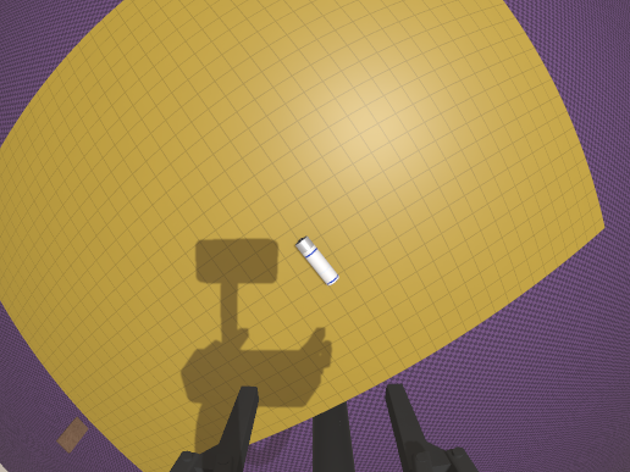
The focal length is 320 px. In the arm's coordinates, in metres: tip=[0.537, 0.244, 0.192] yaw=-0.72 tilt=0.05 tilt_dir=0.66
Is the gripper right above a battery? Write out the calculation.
Battery: at (316, 260)
Going straight down, the gripper lands at: (318, 285)
Offset right in the image ~ -0.001 m
Offset up in the image ~ 0.030 m
Image right, in the arm's axes = (cos(yaw), sin(yaw)) = (cos(-0.72), sin(-0.72)) = (0.752, -0.659)
Image up, in the arm's axes = (-sin(yaw), cos(yaw)) = (0.659, 0.752)
Move = offset right * image right + offset up * image up = -0.001 * (0.752, -0.659) + 0.030 * (0.659, 0.752) = (0.019, 0.023) m
New position = tip + move = (0.537, 0.244) + (0.019, 0.023) = (0.556, 0.267) m
Distance to move = sqrt(0.019**2 + 0.023**2) = 0.030 m
Lined up (within 0.02 m)? 0.030 >= 0.02, so no
